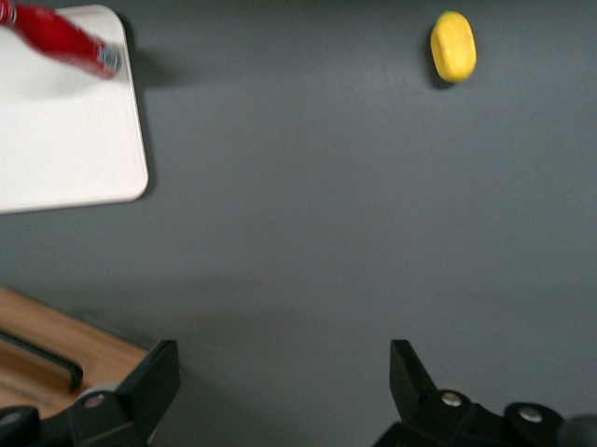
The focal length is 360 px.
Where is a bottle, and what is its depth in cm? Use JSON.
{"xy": [47, 32], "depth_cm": 38.3}
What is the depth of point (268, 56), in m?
0.503
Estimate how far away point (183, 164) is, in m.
0.531
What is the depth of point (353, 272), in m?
0.558
